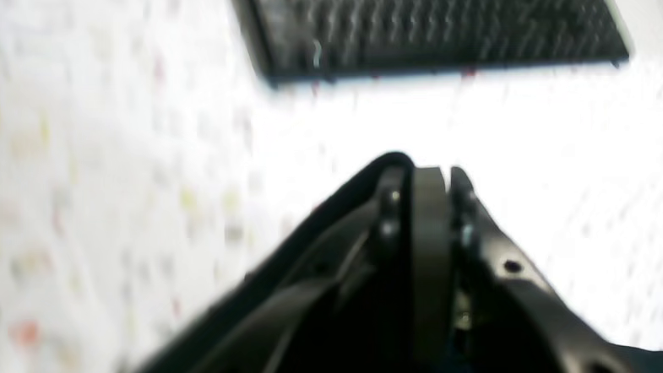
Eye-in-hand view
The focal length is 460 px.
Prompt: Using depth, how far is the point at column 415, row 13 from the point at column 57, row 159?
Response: roughly 29.8 cm

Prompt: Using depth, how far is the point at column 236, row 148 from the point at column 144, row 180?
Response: roughly 6.0 cm

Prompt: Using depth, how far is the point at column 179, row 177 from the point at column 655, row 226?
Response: roughly 44.7 cm

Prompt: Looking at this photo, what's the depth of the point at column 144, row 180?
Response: roughly 31.1 cm

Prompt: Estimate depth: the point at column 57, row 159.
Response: roughly 30.5 cm

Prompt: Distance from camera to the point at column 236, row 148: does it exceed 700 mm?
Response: no

